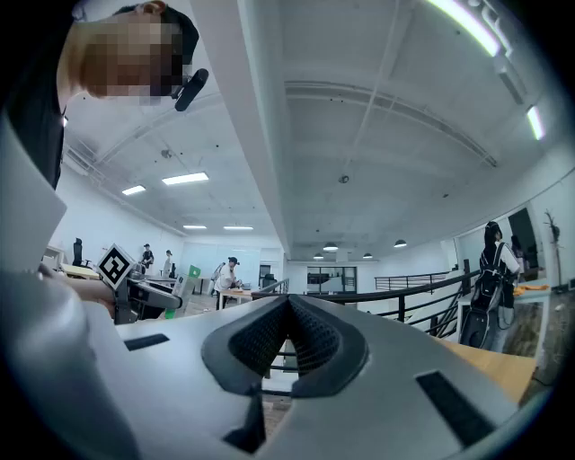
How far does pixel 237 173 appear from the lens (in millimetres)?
3368

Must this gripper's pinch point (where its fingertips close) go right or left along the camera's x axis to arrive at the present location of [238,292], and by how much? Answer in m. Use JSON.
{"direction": "left", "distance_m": 1.056}

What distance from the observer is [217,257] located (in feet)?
19.363

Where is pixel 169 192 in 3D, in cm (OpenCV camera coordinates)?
(-439.7, -137.1, 400.4)

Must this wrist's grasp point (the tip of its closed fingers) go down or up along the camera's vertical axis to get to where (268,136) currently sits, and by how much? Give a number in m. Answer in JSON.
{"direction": "up", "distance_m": 0.836}

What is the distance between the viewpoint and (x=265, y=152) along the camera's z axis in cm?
108.5

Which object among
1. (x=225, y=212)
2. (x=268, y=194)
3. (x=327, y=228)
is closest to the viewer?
(x=268, y=194)

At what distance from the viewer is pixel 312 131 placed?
7.192ft

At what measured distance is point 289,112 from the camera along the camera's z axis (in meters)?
1.874

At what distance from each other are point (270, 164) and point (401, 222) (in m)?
6.420

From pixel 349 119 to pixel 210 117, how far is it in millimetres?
2451

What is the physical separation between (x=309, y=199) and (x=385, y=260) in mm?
5649

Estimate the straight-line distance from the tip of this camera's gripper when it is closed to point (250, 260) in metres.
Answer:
6.126

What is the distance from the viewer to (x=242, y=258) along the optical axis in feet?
19.300

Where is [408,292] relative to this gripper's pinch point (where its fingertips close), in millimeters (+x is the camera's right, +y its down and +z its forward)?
(1311, 629, 1003)

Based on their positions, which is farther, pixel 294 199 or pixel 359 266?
pixel 359 266

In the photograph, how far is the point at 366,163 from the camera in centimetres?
273.2

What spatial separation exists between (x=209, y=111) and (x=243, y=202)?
3.254 meters

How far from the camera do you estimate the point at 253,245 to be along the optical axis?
608.5 cm

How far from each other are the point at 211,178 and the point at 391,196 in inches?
217.73

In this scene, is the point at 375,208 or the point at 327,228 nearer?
the point at 375,208

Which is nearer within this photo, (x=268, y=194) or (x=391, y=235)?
(x=268, y=194)

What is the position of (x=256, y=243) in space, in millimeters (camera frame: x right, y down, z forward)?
(-1445, 655, 6110)

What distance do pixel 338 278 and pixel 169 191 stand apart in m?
8.451

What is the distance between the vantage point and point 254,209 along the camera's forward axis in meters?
5.275

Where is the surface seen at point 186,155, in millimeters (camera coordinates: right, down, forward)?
(-2484, -1806, 2626)

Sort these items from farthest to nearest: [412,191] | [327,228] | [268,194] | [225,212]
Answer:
[327,228], [225,212], [412,191], [268,194]
